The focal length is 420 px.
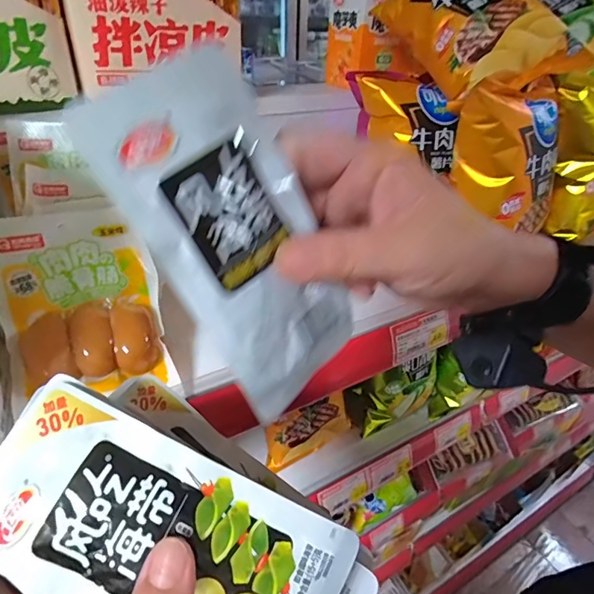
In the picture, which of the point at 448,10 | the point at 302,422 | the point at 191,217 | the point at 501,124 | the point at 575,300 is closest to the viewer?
the point at 191,217

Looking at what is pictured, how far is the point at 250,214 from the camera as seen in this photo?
0.168 m

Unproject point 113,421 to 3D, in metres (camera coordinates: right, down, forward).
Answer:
(-0.077, 0.053, 0.178)

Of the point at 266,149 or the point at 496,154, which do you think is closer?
the point at 266,149

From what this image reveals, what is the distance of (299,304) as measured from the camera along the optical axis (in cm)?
19.2

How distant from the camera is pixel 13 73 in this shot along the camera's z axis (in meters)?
0.368

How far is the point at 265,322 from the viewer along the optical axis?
18.1cm

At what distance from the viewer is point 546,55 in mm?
396

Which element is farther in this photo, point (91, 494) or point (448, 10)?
point (448, 10)

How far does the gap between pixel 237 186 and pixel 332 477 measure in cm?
46.8

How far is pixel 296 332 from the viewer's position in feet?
0.643

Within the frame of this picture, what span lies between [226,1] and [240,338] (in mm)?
409

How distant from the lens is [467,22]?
0.402m

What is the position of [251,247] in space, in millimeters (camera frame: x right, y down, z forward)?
(-19, -20, 170)

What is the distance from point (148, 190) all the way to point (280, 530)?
0.474 feet

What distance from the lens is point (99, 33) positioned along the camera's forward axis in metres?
0.379

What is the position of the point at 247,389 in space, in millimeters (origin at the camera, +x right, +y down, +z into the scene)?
(-22, 40, 184)

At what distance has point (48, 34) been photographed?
36.7 cm

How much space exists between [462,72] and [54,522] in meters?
0.463

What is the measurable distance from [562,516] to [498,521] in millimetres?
305

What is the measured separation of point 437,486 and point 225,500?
0.711m

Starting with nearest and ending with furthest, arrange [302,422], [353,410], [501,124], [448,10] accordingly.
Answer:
[501,124], [448,10], [302,422], [353,410]

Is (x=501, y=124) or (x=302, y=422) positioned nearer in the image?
(x=501, y=124)
